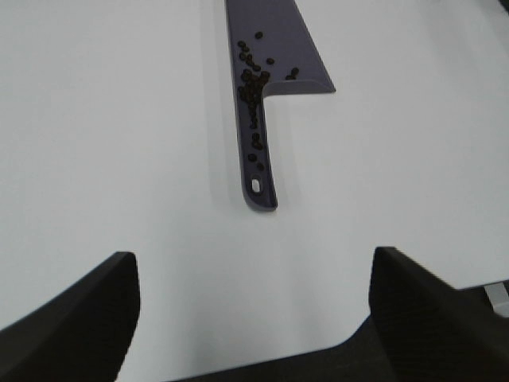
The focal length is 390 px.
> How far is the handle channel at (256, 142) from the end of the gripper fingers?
27.3 cm
